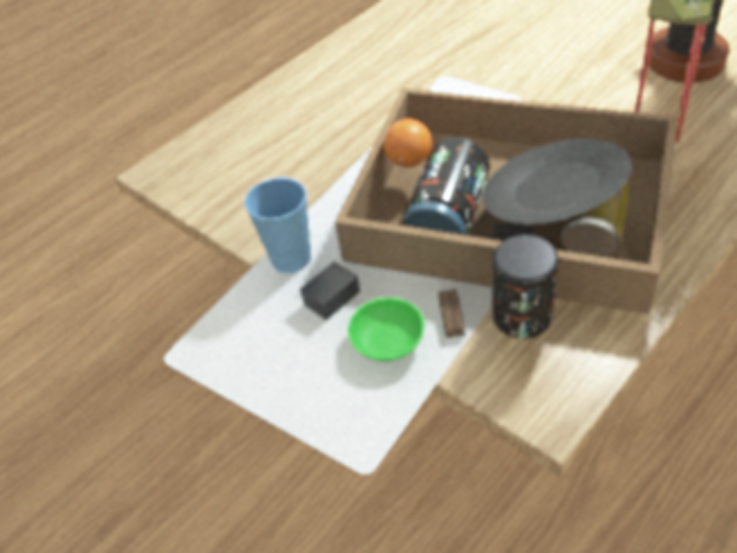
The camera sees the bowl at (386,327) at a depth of 98 cm.
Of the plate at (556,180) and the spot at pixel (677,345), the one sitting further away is the spot at pixel (677,345).
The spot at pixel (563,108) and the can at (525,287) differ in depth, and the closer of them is the can at (525,287).
